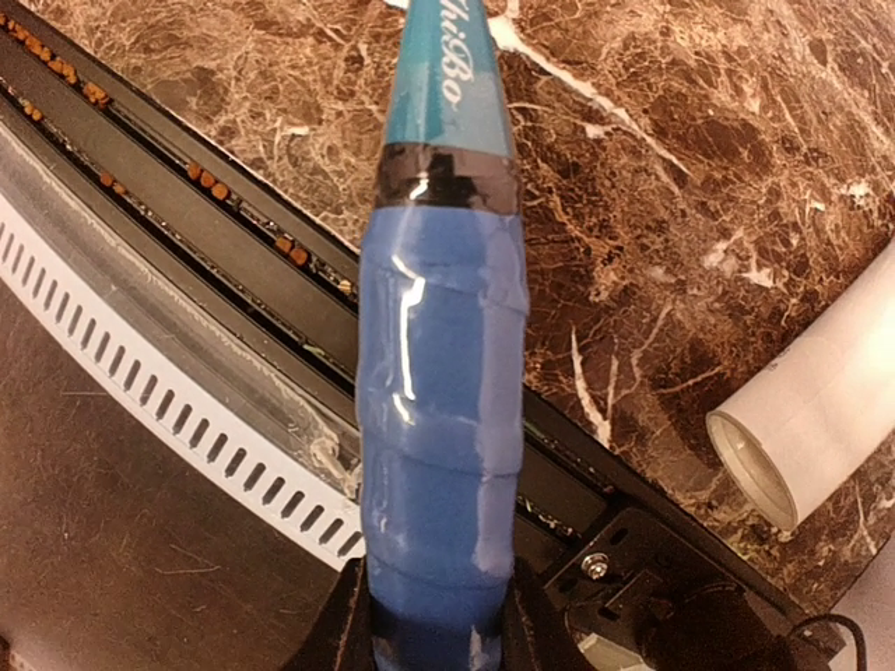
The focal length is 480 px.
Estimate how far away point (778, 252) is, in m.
0.19
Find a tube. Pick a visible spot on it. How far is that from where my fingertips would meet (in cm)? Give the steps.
Where the fingertips would meet: pixel (436, 579), depth ≈ 9.4 cm
Tube: pixel (442, 250), depth ≈ 6.6 cm
Forward = object depth - fingertip depth = 6.6 - 9.4 = -2.8 cm
Right of the fingertips ≈ 0.1 cm
Down from the fingertips ≈ -6.4 cm
Distance = sqrt(forward^2 + right^2 + down^2) = sqrt((-2.8)^2 + 0.1^2 + (-6.4)^2) = 7.0 cm
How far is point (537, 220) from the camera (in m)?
0.19
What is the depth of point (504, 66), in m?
0.17
